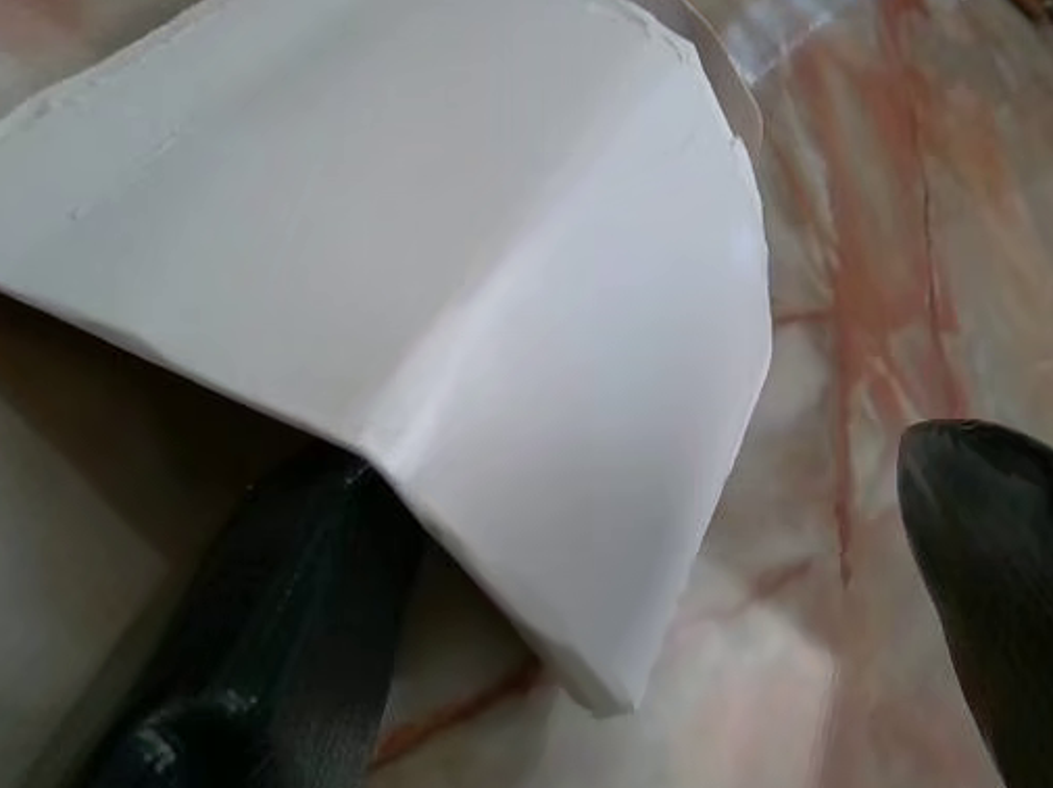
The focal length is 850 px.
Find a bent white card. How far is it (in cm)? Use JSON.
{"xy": [451, 282], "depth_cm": 9.0}
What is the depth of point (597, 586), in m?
0.097
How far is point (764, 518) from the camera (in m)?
0.153
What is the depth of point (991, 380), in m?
0.238
